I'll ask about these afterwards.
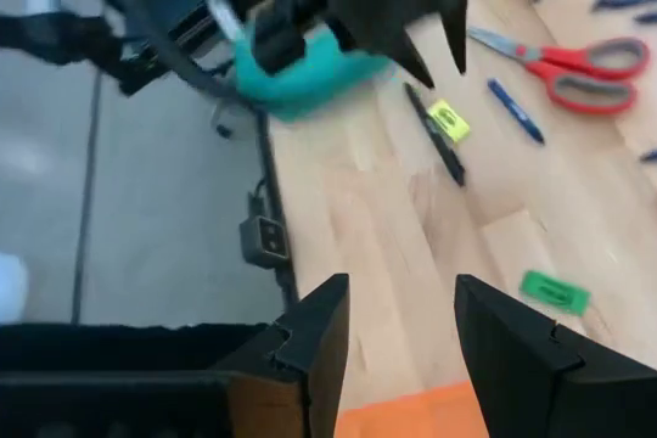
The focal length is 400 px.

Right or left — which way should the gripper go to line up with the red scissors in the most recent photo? right
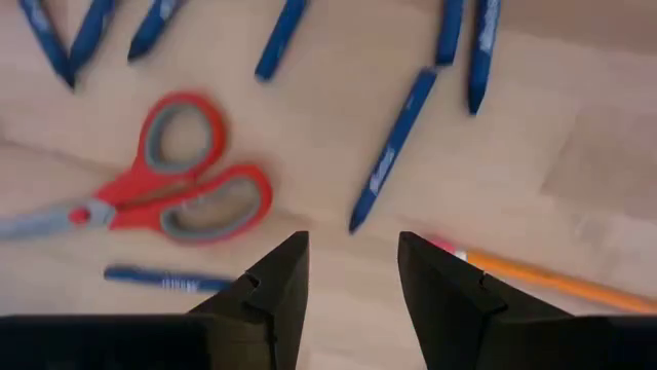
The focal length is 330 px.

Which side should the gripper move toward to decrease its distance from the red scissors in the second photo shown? left
